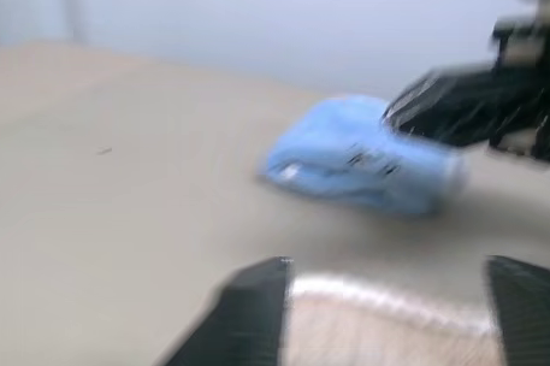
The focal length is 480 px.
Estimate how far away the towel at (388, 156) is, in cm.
40.7
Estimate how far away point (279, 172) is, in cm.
39.9
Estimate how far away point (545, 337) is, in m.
0.075
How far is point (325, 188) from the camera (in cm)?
40.0
